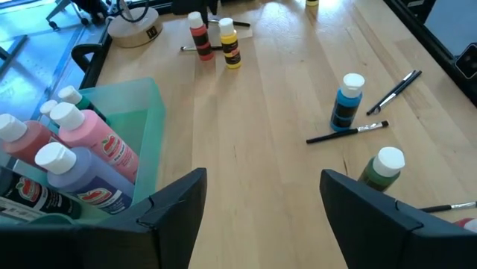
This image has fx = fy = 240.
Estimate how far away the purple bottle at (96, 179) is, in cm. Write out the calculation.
Actual span ~ 12.3 cm
Endpoints: (37, 152), (132, 197)
Span in the image = sqrt((132 - 37)**2 + (197 - 152)**2) = 105 px
Distance from the camera = focal length * actual span / span in the image = 240 * 12.3 / 105 = 28.1 cm
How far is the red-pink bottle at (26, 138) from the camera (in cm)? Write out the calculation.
Actual span ~ 4.9 cm
Endpoints: (17, 158), (35, 121)
Span in the image = sqrt((35 - 17)**2 + (158 - 121)**2) = 41 px
Distance from the camera = focal length * actual span / span in the image = 240 * 4.9 / 41 = 28.7 cm
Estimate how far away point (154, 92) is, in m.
0.431
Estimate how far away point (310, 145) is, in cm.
39.0
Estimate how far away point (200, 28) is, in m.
0.492
